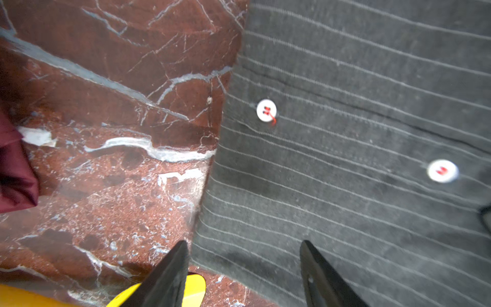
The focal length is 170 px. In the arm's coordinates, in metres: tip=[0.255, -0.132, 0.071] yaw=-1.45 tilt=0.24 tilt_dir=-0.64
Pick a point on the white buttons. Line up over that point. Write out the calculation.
White buttons: pixel (266, 110)
Where the gripper would land: (233, 202)
Offset right in the image ≈ 0.023 m
Offset up in the image ≈ 0.068 m
Image right, in the arm's axes = (cos(yaw), sin(yaw)) = (cos(-1.45), sin(-1.45)) = (0.121, -0.993)
Image up, in the arm's axes = (-sin(yaw), cos(yaw)) = (0.993, 0.121)
Move = offset right * image right + offset up * image up = 0.023 * (0.121, -0.993) + 0.068 * (0.993, 0.121) = (0.070, -0.015) m
Goal = tip + move = (0.255, -0.132) + (0.070, -0.015) = (0.325, -0.147) m
Distance to move = sqrt(0.070^2 + (-0.015)^2) = 0.072 m
Lined up before moving (within 0.02 m)? 0.072 >= 0.02, so no
